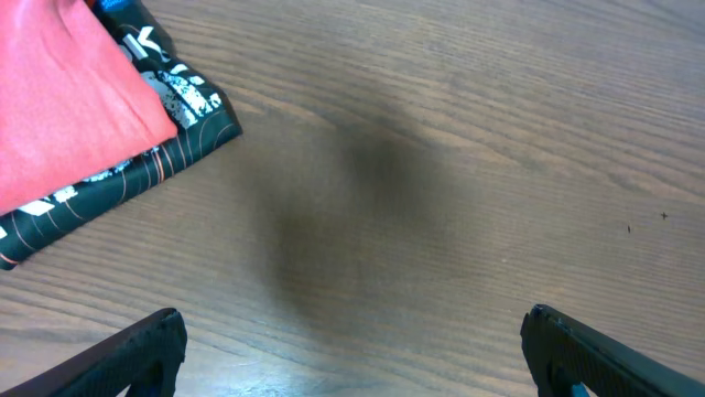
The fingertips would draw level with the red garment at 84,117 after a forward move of 5.3 inches.
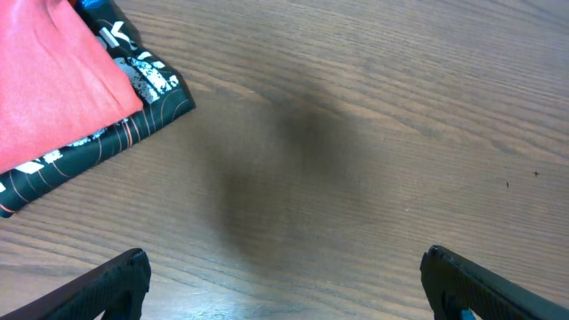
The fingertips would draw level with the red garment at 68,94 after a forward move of 5.3 inches.
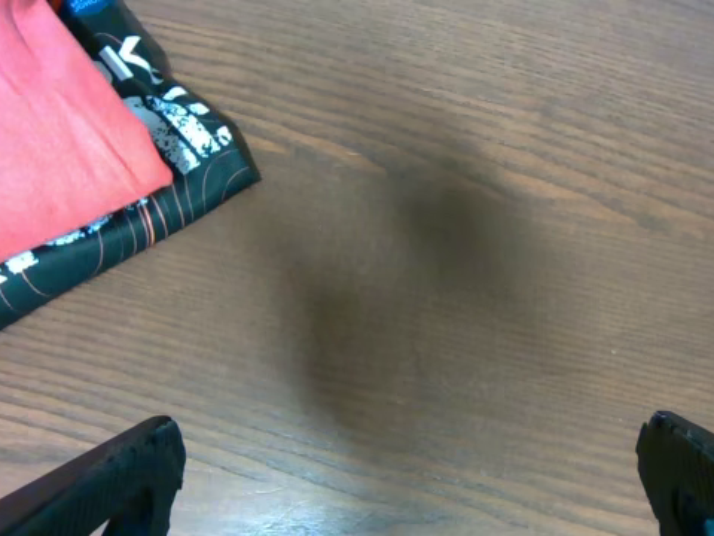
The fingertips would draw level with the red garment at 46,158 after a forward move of 5.4 inches.
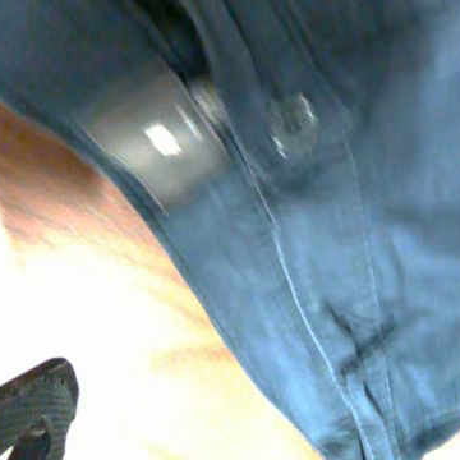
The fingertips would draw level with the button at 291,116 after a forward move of 3.5 inches.
